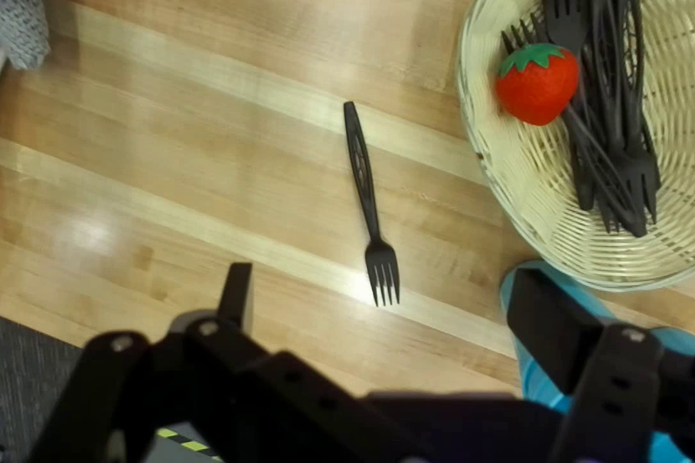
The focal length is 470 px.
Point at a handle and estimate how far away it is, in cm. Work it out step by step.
Position in the image: (363, 170)
Edge pixels: (348, 101), (375, 238)
Apparent size = sqrt((375 - 348)**2 + (238 - 101)**2) = 140 px
Real size ~ 11.0 cm
Depth = focal length * real size / apparent size = 470 * 11.0 / 140 = 36.9 cm
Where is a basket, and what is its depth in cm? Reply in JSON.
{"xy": [679, 159], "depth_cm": 32.2}
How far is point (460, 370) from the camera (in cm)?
42.4
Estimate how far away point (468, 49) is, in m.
0.284
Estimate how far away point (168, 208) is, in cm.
41.9
